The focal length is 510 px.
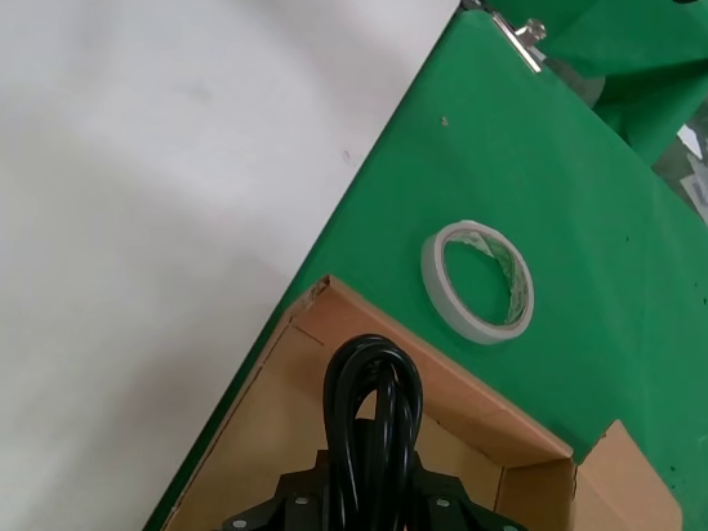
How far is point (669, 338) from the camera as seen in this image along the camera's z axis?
483 mm

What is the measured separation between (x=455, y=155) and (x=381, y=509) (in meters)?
0.33

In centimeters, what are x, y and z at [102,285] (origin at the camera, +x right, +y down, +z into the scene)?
(-11.8, 0.9, 23.3)

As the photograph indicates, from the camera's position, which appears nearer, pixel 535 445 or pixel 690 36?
pixel 535 445

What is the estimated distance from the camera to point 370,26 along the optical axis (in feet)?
1.41

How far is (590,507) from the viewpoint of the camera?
0.917 ft

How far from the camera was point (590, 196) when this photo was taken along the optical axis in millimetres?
507

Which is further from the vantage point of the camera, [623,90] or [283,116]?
[623,90]

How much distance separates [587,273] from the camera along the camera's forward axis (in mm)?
451

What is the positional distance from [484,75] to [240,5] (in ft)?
0.80

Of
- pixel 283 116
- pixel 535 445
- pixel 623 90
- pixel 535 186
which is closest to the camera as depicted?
pixel 535 445

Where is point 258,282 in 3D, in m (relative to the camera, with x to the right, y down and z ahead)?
(-0.053, 0.010, 0.277)

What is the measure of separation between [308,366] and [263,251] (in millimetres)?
69

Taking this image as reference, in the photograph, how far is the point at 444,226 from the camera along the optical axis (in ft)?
1.23

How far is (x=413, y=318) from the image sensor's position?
32.6 centimetres

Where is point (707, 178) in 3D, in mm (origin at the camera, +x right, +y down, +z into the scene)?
(1837, -453, 2664)

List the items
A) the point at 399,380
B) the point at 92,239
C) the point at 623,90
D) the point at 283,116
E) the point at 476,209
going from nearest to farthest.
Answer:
the point at 399,380, the point at 92,239, the point at 283,116, the point at 476,209, the point at 623,90

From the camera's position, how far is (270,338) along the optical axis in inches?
9.68

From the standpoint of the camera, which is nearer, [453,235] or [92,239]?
[92,239]

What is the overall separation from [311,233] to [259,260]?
0.04 meters

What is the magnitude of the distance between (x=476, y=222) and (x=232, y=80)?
0.643 feet

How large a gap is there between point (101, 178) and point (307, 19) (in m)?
0.22

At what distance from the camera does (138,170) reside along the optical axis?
26.5 cm
